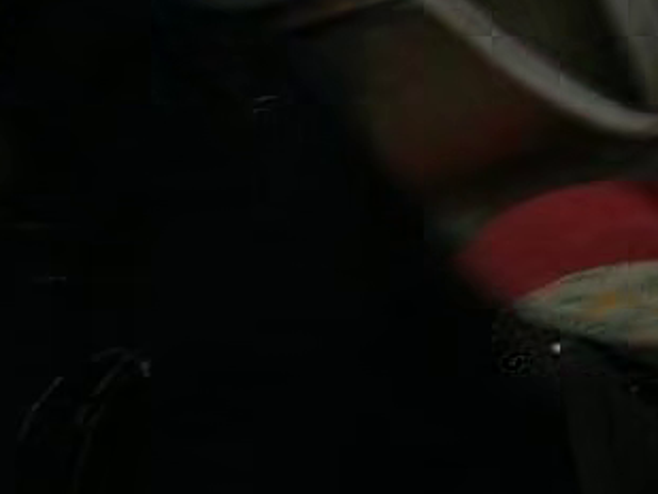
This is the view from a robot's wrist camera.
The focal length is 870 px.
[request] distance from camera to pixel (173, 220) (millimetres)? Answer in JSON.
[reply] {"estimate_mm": 357}
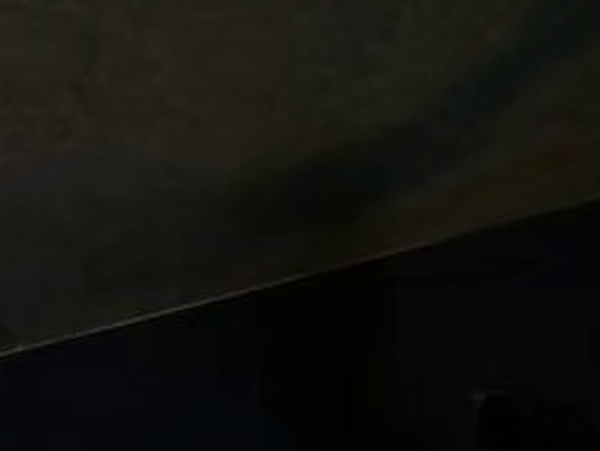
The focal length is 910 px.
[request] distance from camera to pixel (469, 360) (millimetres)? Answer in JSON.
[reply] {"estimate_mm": 783}
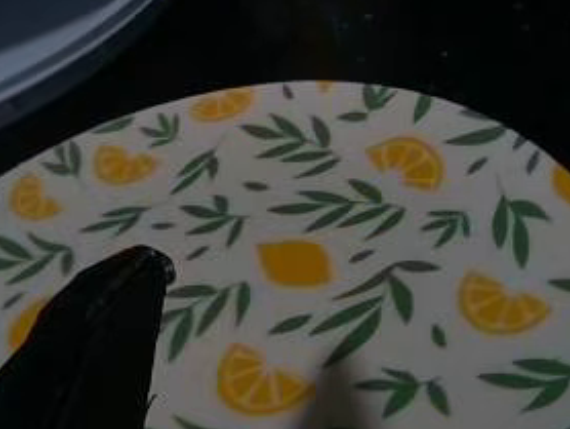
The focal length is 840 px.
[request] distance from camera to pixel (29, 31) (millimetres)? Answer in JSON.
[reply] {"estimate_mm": 316}
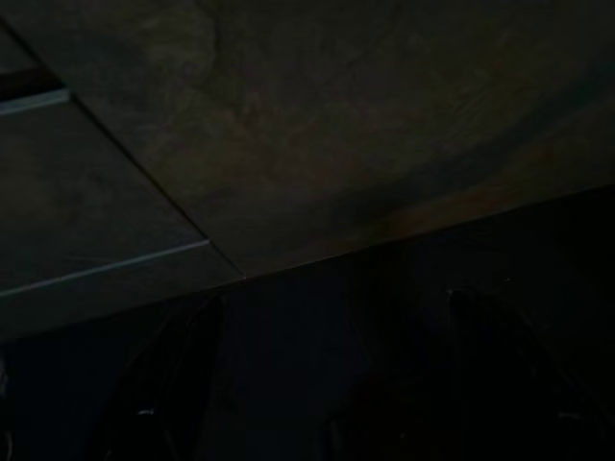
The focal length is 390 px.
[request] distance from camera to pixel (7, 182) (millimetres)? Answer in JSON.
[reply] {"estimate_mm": 226}
